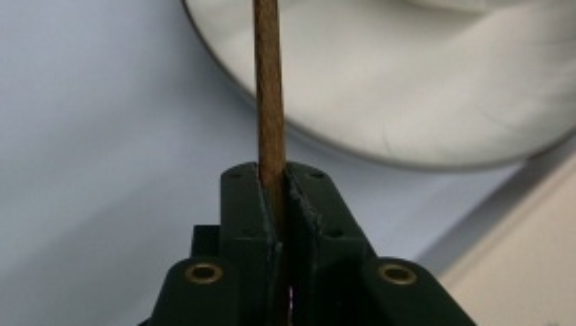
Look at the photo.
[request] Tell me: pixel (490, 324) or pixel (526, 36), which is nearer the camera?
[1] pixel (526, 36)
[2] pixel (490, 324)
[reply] [2]
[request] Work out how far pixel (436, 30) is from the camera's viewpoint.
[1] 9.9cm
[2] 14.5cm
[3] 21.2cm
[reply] [3]
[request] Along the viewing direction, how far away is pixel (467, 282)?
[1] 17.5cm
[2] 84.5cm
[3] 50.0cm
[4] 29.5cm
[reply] [1]
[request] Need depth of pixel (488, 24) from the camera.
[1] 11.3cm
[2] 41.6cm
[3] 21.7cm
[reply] [3]
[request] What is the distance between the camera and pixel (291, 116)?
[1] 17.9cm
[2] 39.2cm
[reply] [1]
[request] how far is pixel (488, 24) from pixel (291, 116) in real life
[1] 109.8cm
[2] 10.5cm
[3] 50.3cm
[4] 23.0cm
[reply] [2]
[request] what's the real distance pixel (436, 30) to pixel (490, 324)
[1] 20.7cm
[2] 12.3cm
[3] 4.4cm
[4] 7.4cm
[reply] [2]
